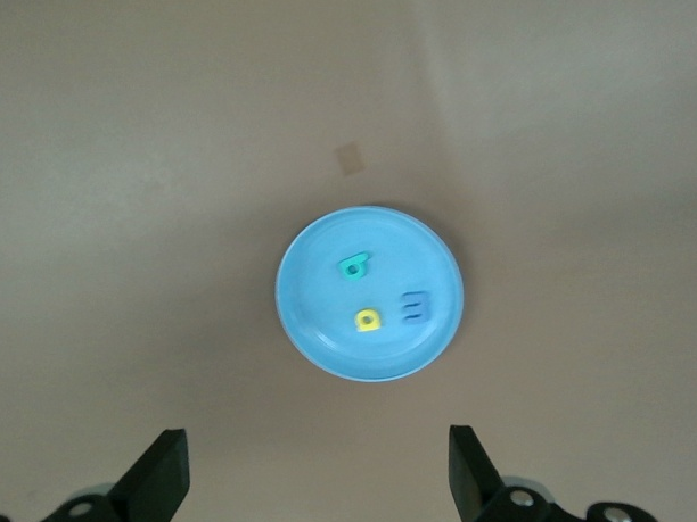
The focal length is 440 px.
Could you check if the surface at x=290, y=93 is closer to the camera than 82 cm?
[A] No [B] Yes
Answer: B
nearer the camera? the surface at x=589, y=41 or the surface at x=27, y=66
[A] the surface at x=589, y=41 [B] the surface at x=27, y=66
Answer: A
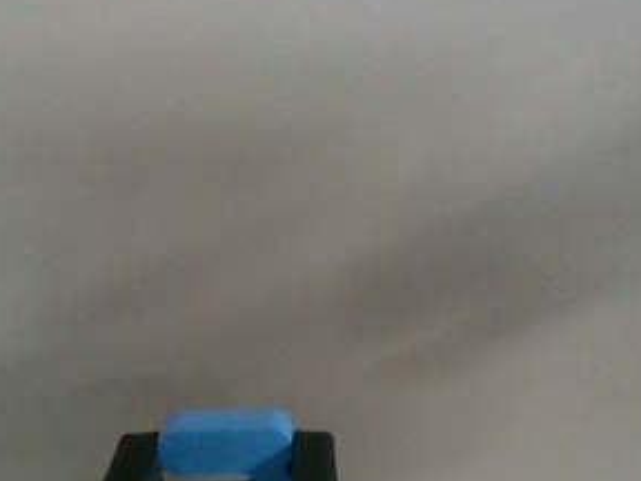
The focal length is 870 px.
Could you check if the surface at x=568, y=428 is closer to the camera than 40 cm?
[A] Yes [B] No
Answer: A
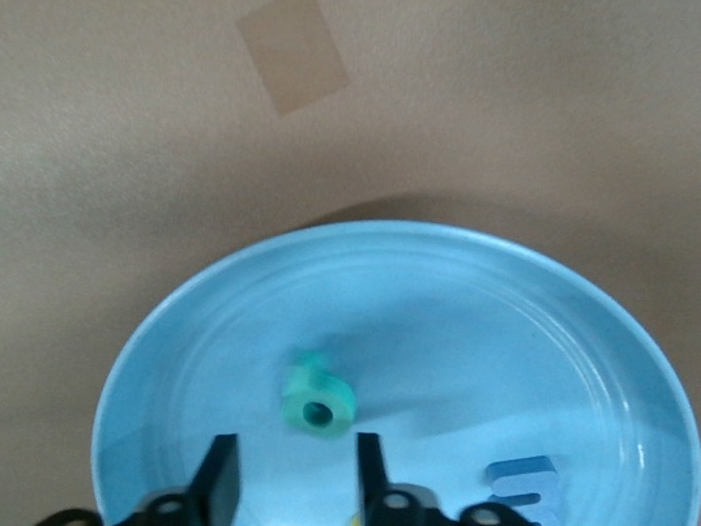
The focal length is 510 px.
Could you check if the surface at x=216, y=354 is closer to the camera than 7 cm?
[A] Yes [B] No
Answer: B
